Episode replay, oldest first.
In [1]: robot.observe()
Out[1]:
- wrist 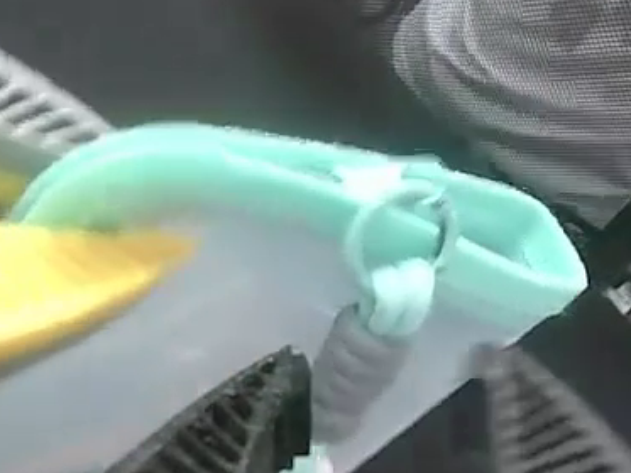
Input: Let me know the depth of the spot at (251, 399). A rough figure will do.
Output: The spot at (251, 399) sits about 116 mm away.
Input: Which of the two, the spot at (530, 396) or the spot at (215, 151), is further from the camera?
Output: My answer is the spot at (215, 151).
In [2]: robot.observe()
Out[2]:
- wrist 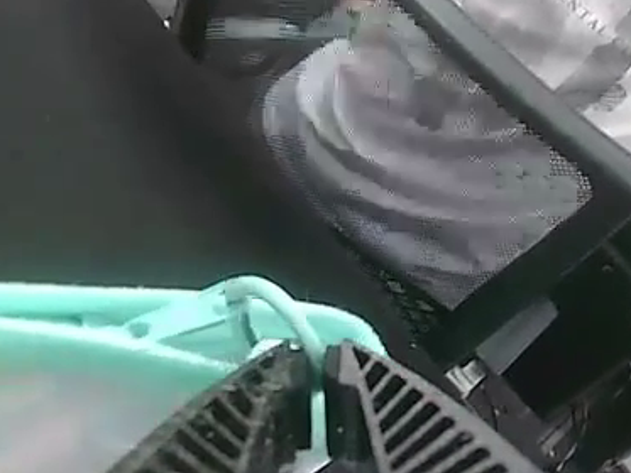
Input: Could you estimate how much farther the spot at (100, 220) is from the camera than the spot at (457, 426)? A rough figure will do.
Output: The spot at (100, 220) is farther by 352 mm.
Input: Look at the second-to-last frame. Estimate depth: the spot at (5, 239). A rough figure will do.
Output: The camera is 132 mm from the spot at (5, 239).
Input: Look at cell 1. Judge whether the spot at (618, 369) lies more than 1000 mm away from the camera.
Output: No
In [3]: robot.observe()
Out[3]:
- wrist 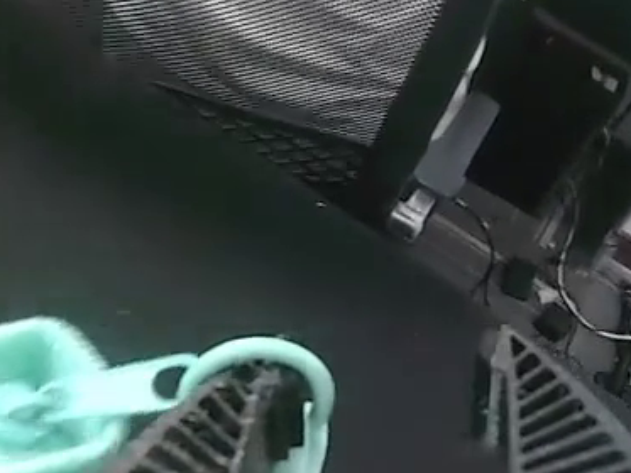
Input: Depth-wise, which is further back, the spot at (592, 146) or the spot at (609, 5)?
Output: Looks like the spot at (592, 146).
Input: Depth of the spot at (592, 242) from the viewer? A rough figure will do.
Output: I'd say 1389 mm.
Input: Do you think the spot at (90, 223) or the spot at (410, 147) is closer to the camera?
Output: It's the spot at (90, 223).
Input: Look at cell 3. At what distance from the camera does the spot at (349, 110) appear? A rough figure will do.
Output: Approximately 579 mm.
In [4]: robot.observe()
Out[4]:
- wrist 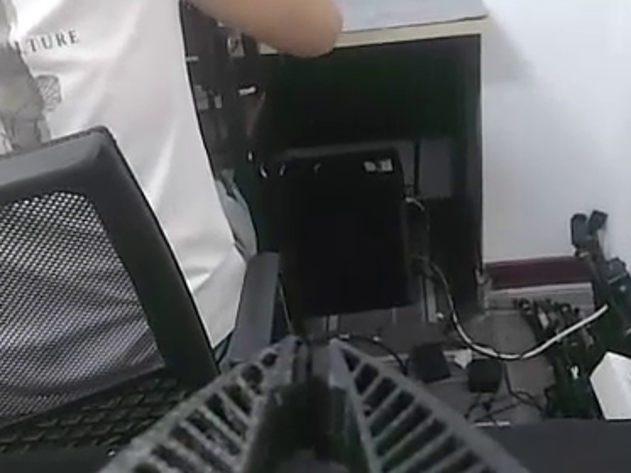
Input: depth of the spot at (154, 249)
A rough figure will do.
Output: 541 mm, roughly.
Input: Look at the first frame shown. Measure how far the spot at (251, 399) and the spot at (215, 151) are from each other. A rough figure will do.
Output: I'd say 50 mm.
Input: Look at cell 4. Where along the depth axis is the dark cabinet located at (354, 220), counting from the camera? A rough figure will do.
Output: The dark cabinet located at (354, 220) sits about 1359 mm away.
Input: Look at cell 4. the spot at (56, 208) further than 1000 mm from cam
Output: No
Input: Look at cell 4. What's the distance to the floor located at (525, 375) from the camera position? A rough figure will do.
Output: Roughly 1239 mm from the viewpoint.
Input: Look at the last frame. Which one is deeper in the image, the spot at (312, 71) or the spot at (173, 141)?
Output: The spot at (312, 71) is more distant.
